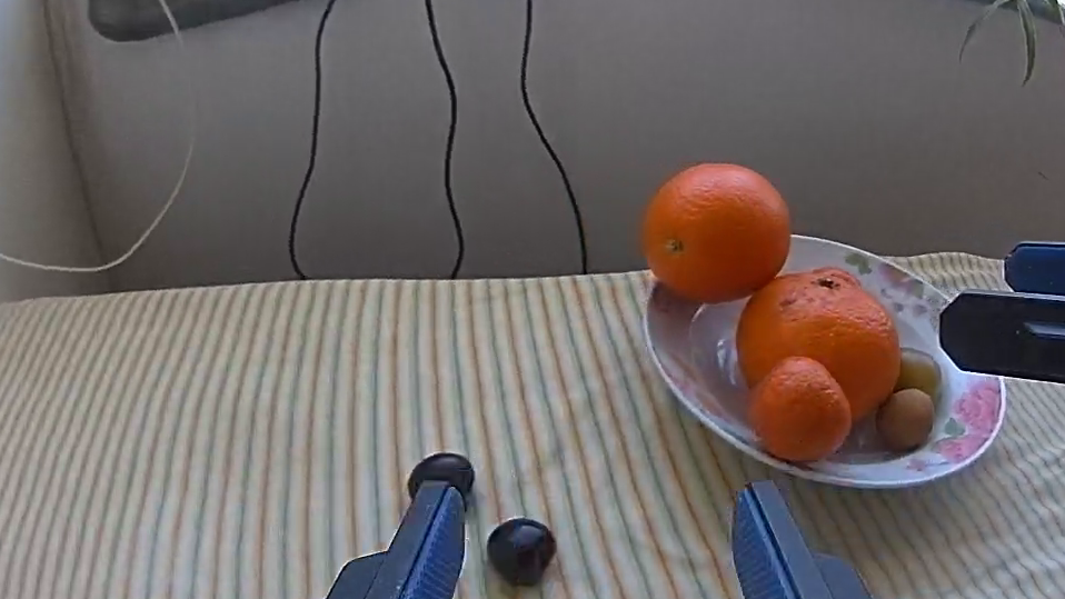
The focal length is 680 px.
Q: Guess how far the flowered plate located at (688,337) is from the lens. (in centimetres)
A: 31.5 cm
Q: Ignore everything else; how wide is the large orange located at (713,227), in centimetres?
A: 6.6 cm
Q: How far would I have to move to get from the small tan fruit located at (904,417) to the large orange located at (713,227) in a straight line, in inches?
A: 4.5 in
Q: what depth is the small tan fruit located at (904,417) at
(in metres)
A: 0.269 m
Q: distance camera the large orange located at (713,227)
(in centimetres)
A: 27.9 cm
